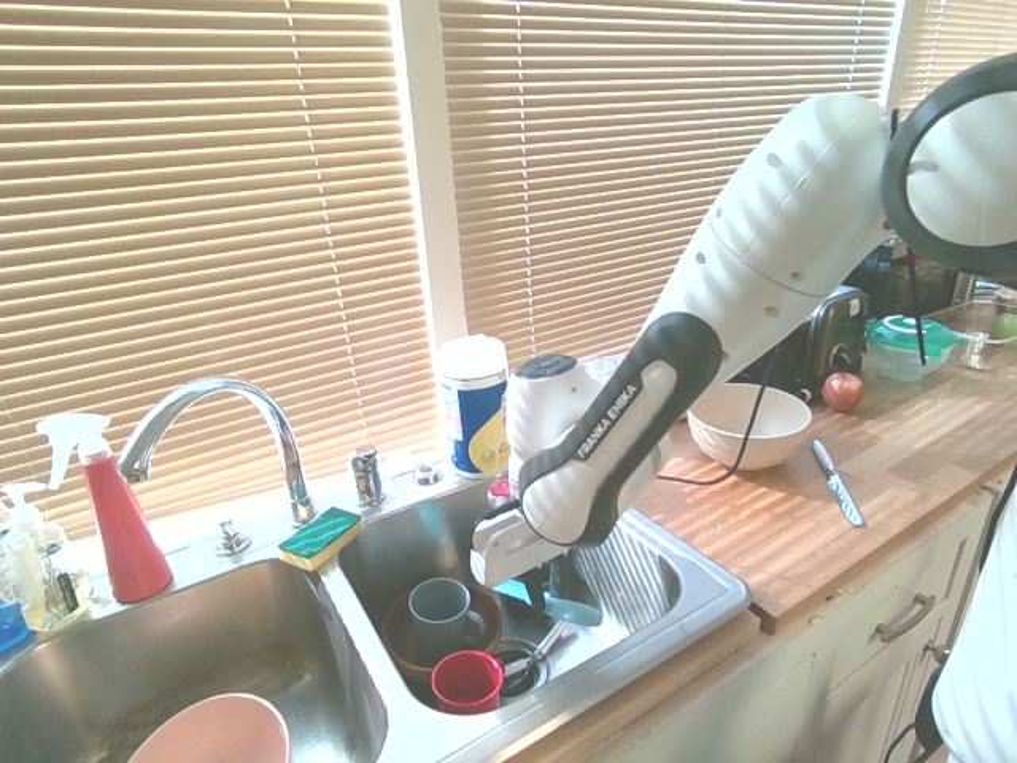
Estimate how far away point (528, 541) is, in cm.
72.8
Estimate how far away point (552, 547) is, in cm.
75.2
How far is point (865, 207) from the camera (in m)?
0.40
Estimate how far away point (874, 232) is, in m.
0.41
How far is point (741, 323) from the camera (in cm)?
45.7
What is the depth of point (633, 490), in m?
0.58
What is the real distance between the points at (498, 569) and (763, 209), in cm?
47.6
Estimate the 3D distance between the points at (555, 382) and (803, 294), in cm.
25.5
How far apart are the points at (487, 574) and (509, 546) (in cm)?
4.0
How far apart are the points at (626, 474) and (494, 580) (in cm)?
27.4
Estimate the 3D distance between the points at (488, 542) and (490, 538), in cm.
0.5
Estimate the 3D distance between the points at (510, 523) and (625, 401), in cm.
27.3
